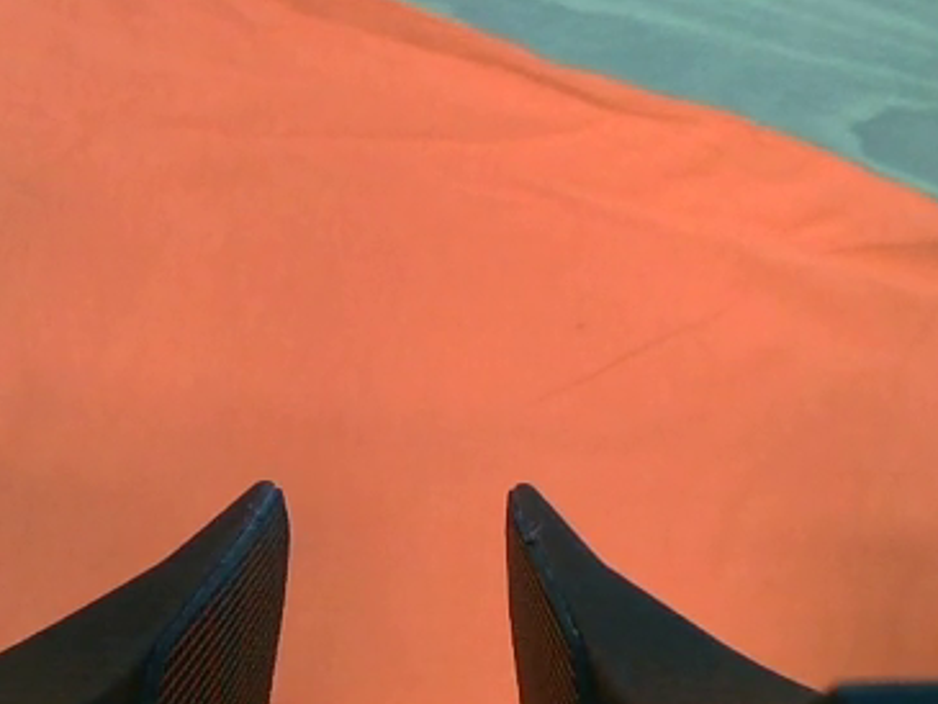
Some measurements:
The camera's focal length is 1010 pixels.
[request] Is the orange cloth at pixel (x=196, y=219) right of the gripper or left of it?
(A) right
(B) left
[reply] B
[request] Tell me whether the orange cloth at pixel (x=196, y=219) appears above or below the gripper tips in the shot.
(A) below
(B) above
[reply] B
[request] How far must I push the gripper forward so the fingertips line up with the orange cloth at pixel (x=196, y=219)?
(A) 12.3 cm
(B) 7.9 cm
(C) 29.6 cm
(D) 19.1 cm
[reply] A
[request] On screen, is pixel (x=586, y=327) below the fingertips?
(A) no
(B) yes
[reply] A
